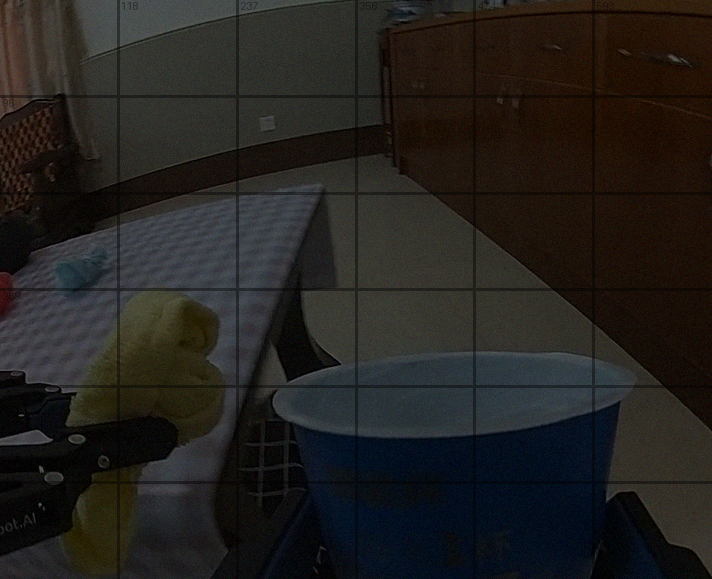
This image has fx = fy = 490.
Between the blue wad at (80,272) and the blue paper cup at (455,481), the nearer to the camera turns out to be the blue paper cup.
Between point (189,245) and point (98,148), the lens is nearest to point (189,245).
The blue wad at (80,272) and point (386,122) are 97 inches apart.
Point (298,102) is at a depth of 106 inches.
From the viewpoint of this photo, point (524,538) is 3 inches away.
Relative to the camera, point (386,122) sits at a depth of 107 inches.
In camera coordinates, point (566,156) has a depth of 41 inches.
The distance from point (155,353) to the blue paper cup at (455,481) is 5 inches.
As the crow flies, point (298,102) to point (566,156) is 79 inches.
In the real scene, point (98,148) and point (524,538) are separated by 122 inches, point to point.
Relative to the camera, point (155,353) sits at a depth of 7 inches.
